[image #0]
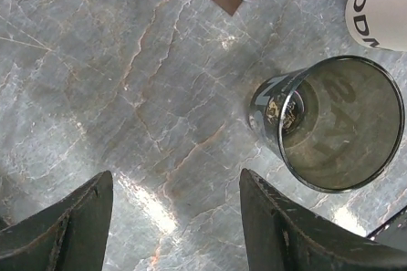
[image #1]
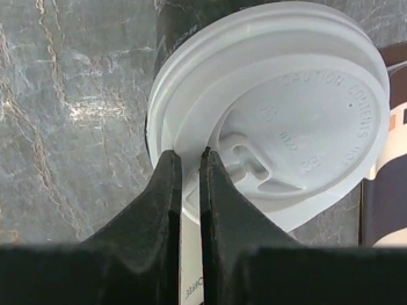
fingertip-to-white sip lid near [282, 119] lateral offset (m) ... 0.030 to the right
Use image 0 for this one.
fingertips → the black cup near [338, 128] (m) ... 0.187
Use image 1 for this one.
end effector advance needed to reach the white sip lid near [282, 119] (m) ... 0.011
